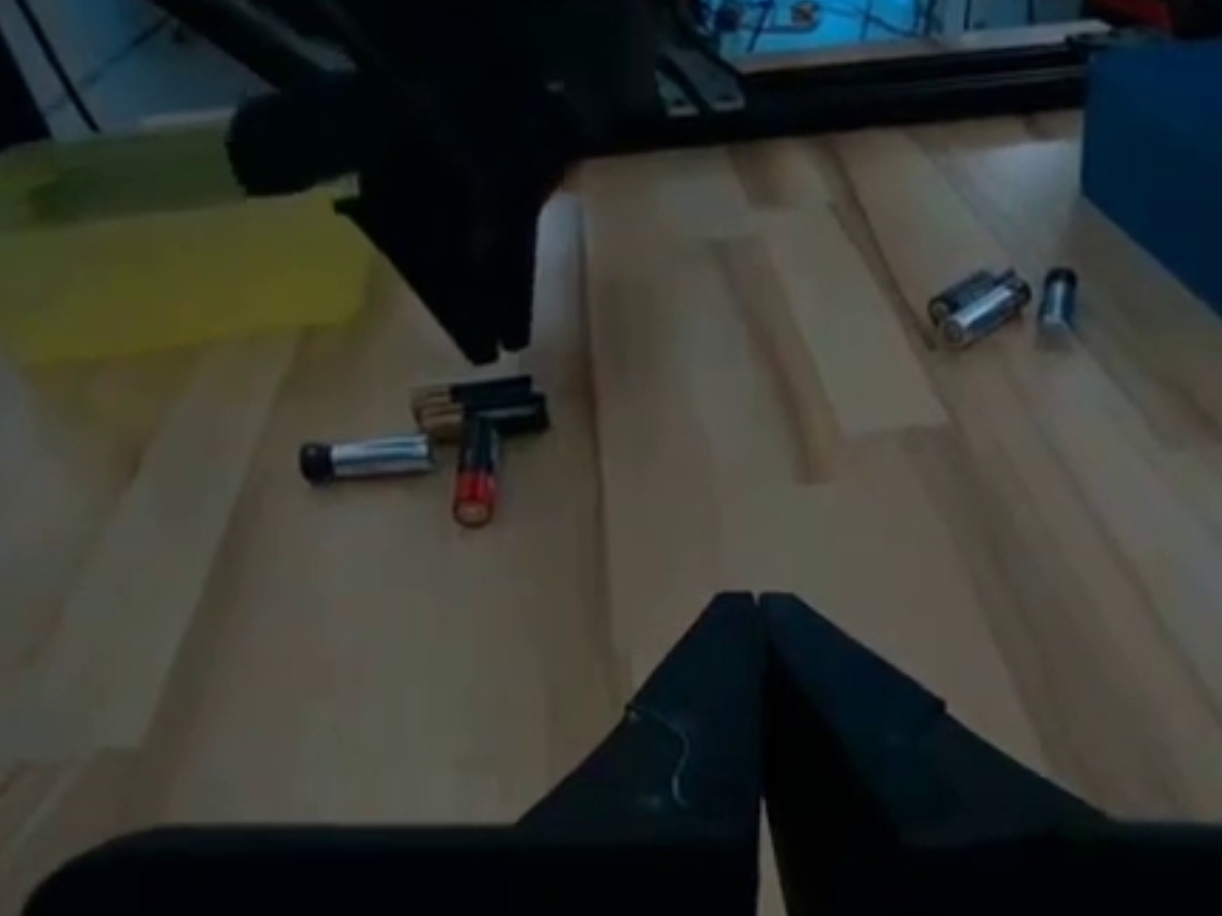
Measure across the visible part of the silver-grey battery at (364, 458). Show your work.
True span ≈ 4.9 cm
Edge pixels: (302, 464), (432, 453)
Span in pixels = √((432 - 302)² + (464 - 453)²) = 130 px
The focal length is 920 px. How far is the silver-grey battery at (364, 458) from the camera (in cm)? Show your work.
Depth = focal length × true span / span in pixels = 920 × 4.9 / 130 = 34.7 cm
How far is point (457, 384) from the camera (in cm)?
37.0
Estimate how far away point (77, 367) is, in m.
0.427
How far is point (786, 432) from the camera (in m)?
0.353
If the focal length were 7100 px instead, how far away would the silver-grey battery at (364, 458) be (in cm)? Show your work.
Depth = focal length × true span / span in pixels = 7100 × 4.9 / 130 = 267.6 cm
